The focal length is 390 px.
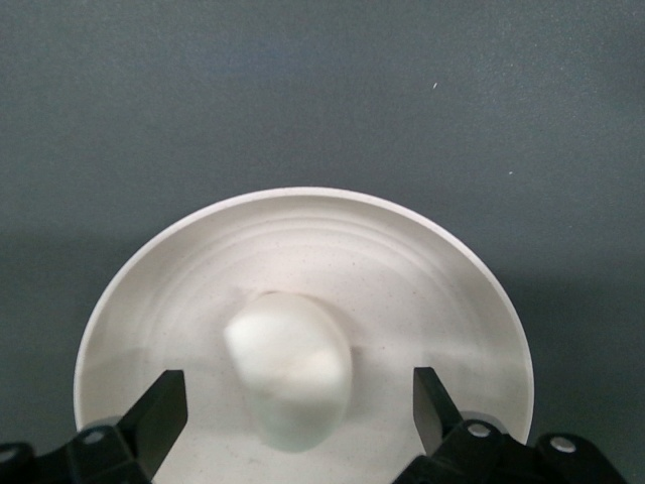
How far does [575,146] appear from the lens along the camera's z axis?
173 mm

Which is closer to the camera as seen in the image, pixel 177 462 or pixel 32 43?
pixel 32 43

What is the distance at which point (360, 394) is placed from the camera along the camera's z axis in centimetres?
19.3

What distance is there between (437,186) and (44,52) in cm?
17.0

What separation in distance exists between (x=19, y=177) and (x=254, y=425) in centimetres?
15.5

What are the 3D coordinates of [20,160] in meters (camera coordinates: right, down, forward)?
(-0.128, -0.036, 0.163)

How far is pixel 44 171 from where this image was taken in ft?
0.537

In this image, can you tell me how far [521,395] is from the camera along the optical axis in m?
0.176

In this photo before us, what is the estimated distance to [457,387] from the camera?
0.190 metres

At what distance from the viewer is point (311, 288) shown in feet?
0.594

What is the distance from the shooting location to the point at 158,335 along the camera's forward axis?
17.7cm

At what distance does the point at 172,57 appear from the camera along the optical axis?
15.6 centimetres

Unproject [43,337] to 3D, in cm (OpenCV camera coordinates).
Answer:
(-13.1, 4.2, 18.0)

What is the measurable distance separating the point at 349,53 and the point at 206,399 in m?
0.171

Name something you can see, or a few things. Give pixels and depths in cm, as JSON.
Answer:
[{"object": "plate", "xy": [303, 202], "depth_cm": 16.3}, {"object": "bun", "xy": [292, 367], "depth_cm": 18.3}]

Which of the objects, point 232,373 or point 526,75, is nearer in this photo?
point 526,75

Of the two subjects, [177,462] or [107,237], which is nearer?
[107,237]

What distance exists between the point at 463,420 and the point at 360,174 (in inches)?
4.12
